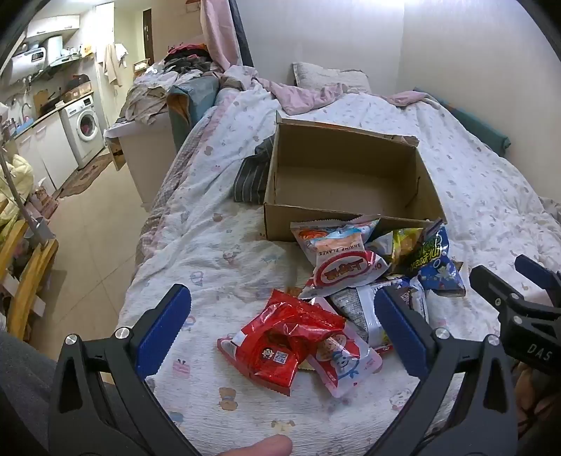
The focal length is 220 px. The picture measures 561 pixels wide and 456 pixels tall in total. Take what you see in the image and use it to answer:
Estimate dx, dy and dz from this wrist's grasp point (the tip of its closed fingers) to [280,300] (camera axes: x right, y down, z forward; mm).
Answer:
(-1, 53, 111)

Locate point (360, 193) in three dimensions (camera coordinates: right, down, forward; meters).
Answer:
(0.160, -0.064, 0.414)

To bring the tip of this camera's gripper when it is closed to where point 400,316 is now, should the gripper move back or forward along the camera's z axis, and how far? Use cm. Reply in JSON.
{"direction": "back", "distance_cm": 5.4}

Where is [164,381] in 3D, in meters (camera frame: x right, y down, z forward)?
(-0.130, 0.172, 0.166)

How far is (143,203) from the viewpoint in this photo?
38.11 inches

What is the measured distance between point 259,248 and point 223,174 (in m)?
0.23

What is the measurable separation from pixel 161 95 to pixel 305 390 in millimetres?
943

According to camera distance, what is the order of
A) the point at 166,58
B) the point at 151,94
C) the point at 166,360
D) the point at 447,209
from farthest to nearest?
the point at 166,58, the point at 151,94, the point at 447,209, the point at 166,360

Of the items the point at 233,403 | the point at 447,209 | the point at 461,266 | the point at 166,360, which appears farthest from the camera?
the point at 447,209

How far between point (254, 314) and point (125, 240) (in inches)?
43.48

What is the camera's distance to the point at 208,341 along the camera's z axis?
0.22 m

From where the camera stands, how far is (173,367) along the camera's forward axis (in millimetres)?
183

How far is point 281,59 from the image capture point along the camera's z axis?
4.396 feet

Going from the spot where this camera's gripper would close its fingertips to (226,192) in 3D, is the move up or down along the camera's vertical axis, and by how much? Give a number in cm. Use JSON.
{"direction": "up", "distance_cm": 10.0}

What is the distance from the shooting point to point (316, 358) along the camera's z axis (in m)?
0.19

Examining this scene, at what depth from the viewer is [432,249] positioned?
9.43 inches

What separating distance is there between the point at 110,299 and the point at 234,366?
0.95 metres

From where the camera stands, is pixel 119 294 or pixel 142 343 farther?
pixel 119 294

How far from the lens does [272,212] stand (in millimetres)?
281

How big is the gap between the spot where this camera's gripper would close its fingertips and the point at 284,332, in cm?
8.0

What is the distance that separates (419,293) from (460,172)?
634mm

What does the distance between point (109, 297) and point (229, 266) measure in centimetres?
91.2

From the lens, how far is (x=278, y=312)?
0.697ft

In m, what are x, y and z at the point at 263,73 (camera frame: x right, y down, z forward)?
(-0.147, -1.205, 1.402)

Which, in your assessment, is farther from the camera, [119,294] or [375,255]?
[119,294]

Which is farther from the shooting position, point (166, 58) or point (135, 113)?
point (166, 58)

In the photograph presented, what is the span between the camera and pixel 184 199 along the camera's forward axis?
402 mm
